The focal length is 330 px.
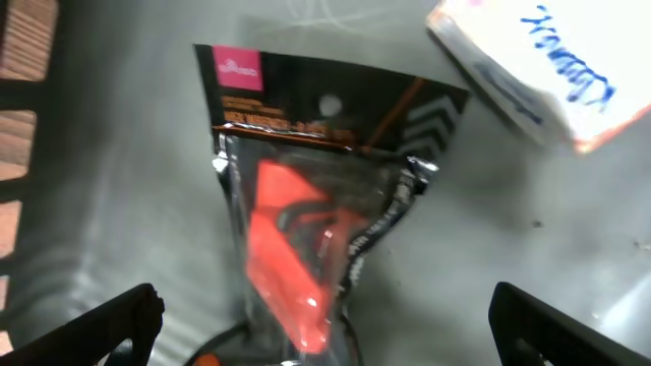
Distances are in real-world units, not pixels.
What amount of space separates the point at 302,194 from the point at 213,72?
0.157ft

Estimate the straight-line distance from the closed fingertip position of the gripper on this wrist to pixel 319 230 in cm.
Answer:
2.2

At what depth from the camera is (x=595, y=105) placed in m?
0.076

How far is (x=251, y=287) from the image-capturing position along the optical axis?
0.120 m

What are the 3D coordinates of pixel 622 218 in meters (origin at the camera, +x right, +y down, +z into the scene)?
(0.106, 0.012, 0.116)

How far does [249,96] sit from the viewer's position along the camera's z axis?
0.105 meters

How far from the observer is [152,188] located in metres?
0.134

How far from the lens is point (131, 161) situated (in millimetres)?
131

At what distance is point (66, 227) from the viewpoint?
141 millimetres

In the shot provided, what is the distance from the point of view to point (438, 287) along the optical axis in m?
0.133

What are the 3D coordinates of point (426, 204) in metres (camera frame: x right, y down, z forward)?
(0.038, 0.008, 0.124)

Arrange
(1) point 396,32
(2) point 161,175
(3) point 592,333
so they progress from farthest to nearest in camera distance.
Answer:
(2) point 161,175 > (1) point 396,32 > (3) point 592,333

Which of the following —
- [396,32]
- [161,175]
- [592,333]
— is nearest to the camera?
[592,333]

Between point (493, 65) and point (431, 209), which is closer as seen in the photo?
point (493, 65)

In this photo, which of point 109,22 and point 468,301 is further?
point 468,301

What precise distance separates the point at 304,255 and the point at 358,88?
54mm

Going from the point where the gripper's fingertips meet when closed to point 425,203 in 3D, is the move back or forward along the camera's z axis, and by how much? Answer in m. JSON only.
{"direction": "forward", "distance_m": 0.028}

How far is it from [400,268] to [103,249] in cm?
13.0

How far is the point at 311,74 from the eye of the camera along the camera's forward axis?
0.319ft

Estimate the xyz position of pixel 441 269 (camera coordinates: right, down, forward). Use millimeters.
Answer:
(46, 34, 131)

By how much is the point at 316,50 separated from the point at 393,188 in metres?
0.054

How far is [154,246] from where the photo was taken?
0.469ft

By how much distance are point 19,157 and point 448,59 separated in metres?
0.149

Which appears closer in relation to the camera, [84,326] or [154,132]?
[84,326]

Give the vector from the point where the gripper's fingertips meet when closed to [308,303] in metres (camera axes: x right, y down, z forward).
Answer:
(-0.005, 0.003, 0.007)

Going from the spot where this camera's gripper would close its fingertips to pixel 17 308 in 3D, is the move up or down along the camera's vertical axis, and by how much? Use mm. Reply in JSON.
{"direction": "down", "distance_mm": 22}
